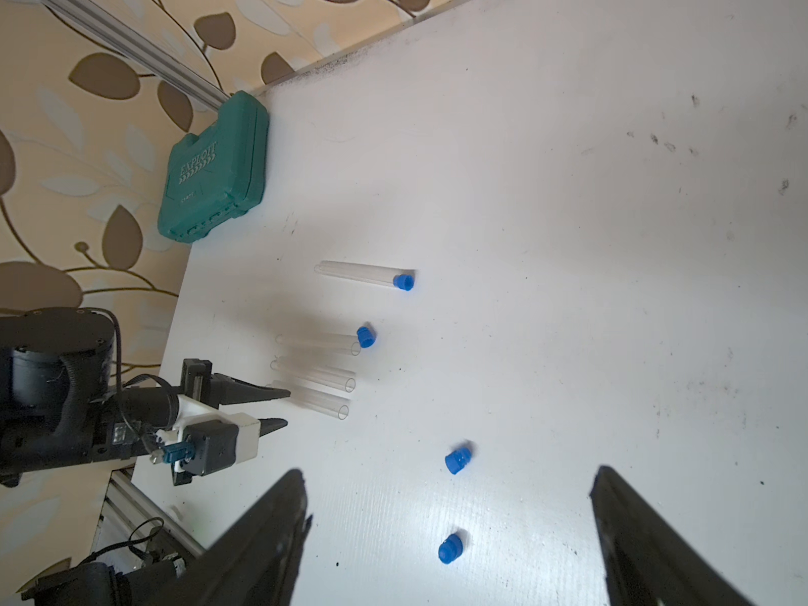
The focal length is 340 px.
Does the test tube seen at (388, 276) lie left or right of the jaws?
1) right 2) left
2
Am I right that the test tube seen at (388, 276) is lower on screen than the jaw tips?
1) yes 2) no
2
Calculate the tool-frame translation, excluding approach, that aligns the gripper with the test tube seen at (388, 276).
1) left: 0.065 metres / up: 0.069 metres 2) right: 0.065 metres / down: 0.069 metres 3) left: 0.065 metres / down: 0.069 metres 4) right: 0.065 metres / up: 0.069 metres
3
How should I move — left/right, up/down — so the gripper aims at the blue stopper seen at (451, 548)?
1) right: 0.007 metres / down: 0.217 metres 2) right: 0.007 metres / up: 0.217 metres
1
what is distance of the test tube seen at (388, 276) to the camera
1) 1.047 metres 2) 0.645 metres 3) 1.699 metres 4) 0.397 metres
4
